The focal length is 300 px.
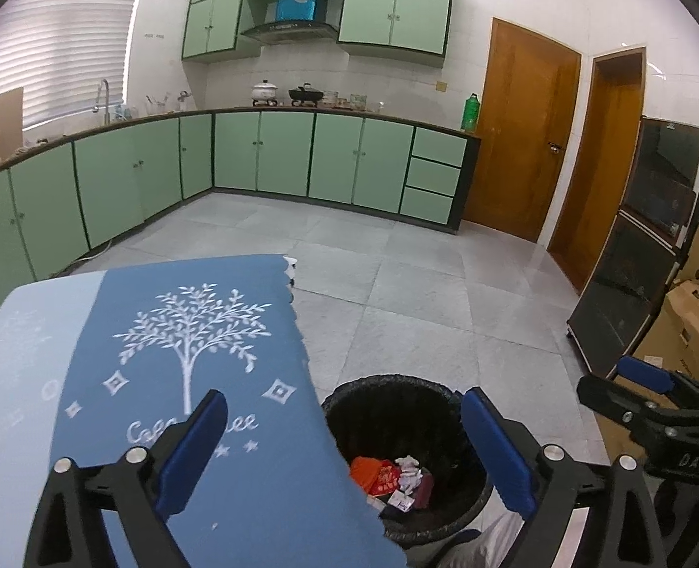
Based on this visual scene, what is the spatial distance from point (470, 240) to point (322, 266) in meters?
1.231

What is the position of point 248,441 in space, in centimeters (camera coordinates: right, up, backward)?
(-8.8, -13.6, -22.5)

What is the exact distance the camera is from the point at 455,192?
199.0 centimetres

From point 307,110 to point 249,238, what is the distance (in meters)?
1.078

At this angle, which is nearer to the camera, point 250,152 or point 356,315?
point 356,315

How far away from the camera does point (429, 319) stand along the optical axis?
49.19 inches

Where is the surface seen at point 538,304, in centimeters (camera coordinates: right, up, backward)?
(108.8, -10.0, -148.7)

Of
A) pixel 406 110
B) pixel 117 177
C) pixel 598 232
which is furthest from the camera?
pixel 406 110

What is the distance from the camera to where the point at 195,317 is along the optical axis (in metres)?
0.348

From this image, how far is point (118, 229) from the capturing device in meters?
1.483

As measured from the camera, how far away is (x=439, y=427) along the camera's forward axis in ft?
1.816

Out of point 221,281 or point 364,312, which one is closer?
point 221,281

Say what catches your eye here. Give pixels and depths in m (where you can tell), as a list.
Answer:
- dark glass cabinet [638, 246]
- black-lined trash bin [392, 384]: 0.563 m
- blue tablecloth [197, 315]: 0.352 m

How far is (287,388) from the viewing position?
0.281 m

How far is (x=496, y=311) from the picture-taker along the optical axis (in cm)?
137.2

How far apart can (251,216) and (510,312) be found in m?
1.748

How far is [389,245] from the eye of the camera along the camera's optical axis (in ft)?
6.012

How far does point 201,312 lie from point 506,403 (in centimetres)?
98.3
